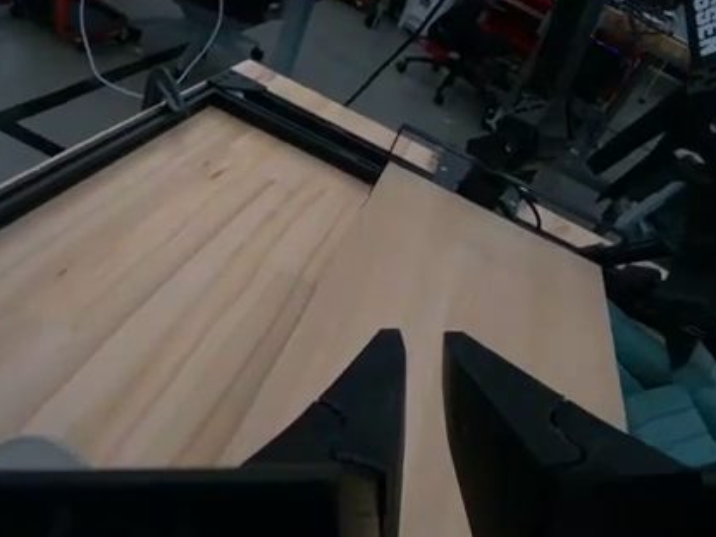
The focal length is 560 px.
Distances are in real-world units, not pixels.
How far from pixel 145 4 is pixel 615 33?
2.21 m

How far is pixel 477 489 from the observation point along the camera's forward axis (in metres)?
0.08

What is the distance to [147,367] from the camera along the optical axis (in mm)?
407

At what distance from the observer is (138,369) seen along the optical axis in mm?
404

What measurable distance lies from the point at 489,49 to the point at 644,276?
10.540 ft

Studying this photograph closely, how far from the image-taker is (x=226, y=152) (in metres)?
0.66

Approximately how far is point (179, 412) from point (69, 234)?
195mm

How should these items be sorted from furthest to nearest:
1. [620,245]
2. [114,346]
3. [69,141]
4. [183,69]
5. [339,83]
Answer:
[339,83] > [183,69] > [69,141] > [620,245] > [114,346]

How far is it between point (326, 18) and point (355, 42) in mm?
342

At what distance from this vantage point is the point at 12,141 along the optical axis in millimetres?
1860

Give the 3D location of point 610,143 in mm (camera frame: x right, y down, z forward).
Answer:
(1008, -498, 2189)

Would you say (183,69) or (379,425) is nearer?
(379,425)

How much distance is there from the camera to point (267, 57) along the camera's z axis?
3.01 m

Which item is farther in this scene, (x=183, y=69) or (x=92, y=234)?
(x=183, y=69)

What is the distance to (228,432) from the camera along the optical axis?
1.286 feet

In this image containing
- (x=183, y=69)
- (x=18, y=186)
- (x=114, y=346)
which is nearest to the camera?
(x=114, y=346)

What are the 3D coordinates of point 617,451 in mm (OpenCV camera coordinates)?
(28, 20, 60)

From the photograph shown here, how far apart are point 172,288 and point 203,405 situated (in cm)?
11.7

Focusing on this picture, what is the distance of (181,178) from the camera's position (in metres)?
0.59

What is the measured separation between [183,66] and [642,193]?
206.9 centimetres

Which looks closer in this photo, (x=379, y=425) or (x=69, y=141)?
(x=379, y=425)

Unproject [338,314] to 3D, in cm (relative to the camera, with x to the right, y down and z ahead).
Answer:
(-1.1, 2.5, 30.4)

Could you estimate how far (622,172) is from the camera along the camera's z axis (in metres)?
2.23
